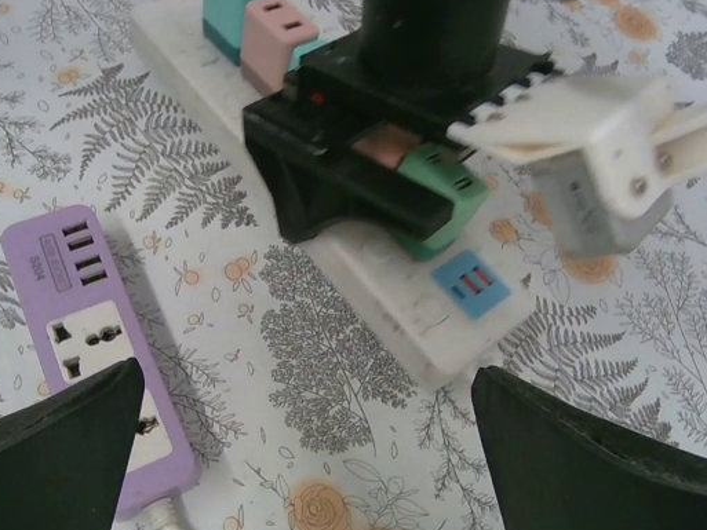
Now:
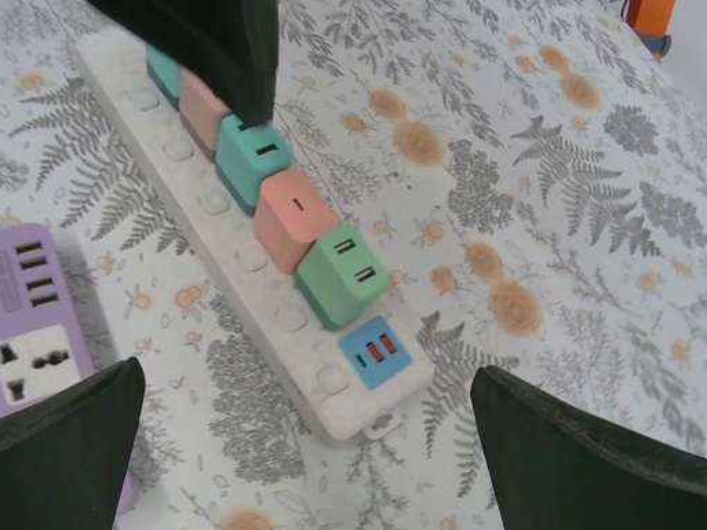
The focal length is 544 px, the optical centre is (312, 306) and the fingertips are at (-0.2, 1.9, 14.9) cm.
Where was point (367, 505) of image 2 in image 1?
[443, 470]
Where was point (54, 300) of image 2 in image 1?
[103, 278]
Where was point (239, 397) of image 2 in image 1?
[297, 365]
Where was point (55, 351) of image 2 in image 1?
[108, 327]
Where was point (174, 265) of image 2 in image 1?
[220, 238]
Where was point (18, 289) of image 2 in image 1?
[68, 270]
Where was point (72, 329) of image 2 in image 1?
[123, 305]
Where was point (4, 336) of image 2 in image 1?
[58, 316]
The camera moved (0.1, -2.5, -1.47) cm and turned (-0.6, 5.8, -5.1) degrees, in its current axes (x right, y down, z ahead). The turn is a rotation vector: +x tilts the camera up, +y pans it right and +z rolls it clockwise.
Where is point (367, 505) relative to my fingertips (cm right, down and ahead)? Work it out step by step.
In image 1: (443, 470)
Lens distortion: small
With the camera's turn undone = (443, 470) rotated by (0.6, -5.8, 5.1) degrees = (371, 469)
Disparity in y = 469 - 505 = -36 px
Pixels from centre = 469 - 306 = 163 px
Depth = (focal length * move down - pixels from centre * move ahead) / disparity = (544 * (-2.5) - 163 * (-1.47)) / (-36) = (-1360 - (-239.61)) / (-36) = -1120.39 / (-36) = 31.1 cm
Right of the camera = (x - centre x) * depth / focal length = (367 - 312) * 31.1 / 544 = 3.1 cm
Down from the camera = (y - centre y) * depth / focal length = (505 - 306) * 31.1 / 544 = 11.4 cm
Offset = (right, down, depth) - fingertips = (3.1, 11.4, 31.1) - (-0.2, 1.9, 14.9) = (3.3, 9.5, 16.2) cm
Would closing now pinch that exact spot? no
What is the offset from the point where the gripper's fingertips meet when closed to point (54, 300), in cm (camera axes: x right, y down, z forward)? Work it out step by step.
In image 1: (103, 278)
Lens distortion: small
With the camera's turn undone = (103, 278) rotated by (0.6, -5.8, 5.1) degrees = (41, 249)
Disparity in y = 249 - 300 = -51 px
Pixels from centre = 249 - 306 = -57 px
Depth = (focal length * move down - pixels from centre * move ahead) / disparity = (544 * (-2.5) - (-57) * (-1.47)) / (-51) = (-1360 - 83.79) / (-51) = -1443.79 / (-51) = 28.3 cm
Right of the camera = (x - centre x) * depth / focal length = (54 - 312) * 28.3 / 544 = -13.4 cm
Down from the camera = (y - centre y) * depth / focal length = (300 - 306) * 28.3 / 544 = -0.3 cm
Offset = (right, down, depth) - fingertips = (-13.4, -0.3, 28.3) - (-0.2, 1.9, 14.9) = (-13.2, -2.2, 13.4) cm
Would closing now pinch that exact spot? no
